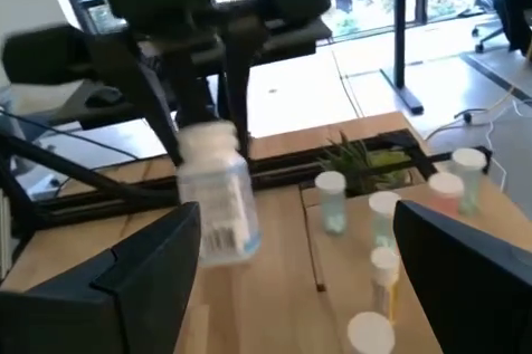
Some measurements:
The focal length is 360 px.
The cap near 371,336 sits 140 millimeters from the gripper's fingertips.
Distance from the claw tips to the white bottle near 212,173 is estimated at 113 millimeters.
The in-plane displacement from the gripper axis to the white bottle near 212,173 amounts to 43 millimeters to the left and 30 millimeters down.
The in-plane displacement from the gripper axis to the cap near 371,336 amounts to 49 millimeters to the right and 116 millimeters down.
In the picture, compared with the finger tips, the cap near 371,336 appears lower.
